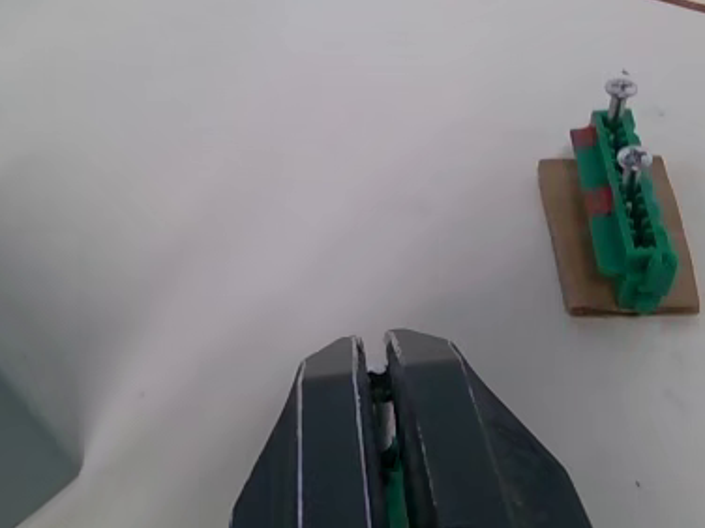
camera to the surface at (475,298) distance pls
159mm

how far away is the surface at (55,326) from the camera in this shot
159mm

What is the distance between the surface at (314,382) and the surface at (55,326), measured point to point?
96mm

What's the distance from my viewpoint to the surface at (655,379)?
143mm

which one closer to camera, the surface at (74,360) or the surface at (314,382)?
the surface at (314,382)

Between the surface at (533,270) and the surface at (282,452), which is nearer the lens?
the surface at (282,452)

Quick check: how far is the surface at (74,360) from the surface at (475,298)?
87mm

